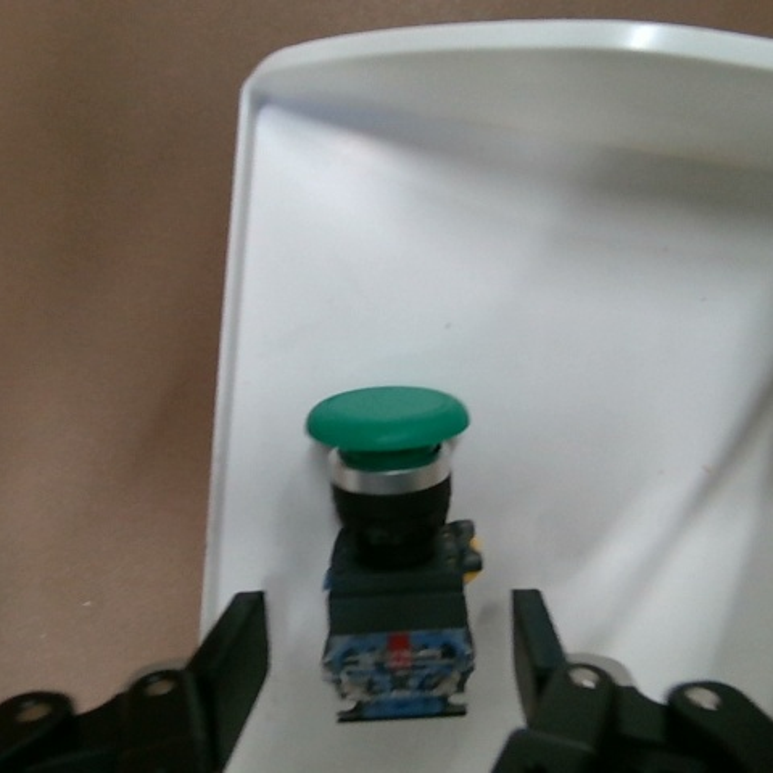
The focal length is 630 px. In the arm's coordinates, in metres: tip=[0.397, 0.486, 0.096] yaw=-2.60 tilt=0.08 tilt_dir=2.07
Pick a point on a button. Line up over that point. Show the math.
Button: pixel (387, 554)
Going straight down, the gripper lands at: (387, 615)
Gap right in the picture ~ 0.000 m
Gap up in the picture ~ 0.022 m
Picture right, in the arm's axes = (cos(yaw), sin(yaw)) = (cos(-2.60), sin(-2.60)) = (-0.857, -0.516)
Picture up, in the arm's axes = (-sin(yaw), cos(yaw)) = (0.516, -0.857)
Move = gap right * picture right + gap up * picture up = 0.000 * (-0.857, -0.516) + 0.022 * (0.516, -0.857) = (0.011, -0.019) m
Goal = tip + move = (0.397, 0.486) + (0.011, -0.019) = (0.408, 0.467) m
Length of the move = sqrt(0.011**2 + (-0.019)**2) = 0.022 m
Lined up before moving (within 0.02 m)? 0.022 >= 0.02, so no
